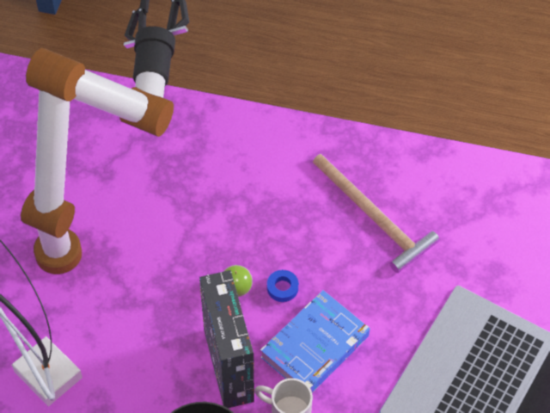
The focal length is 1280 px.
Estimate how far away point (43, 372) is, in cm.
234.4
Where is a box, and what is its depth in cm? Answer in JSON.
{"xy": [228, 339], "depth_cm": 219.1}
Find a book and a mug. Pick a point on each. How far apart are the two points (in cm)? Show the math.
Book: pixel (315, 342), depth ≈ 238.3 cm
Mug: pixel (288, 397), depth ≈ 235.5 cm
Difference in the image plane ≈ 11.1 cm
Depth difference = 238.3 − 235.5 = 2.8 cm
Straight-line distance = √(difference in the image plane² + depth difference²) = √(11.1² + 2.8²) = 11.4 cm
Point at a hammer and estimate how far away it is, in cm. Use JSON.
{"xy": [379, 218], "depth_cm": 254.0}
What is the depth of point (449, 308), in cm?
244.7
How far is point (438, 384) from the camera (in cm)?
236.2
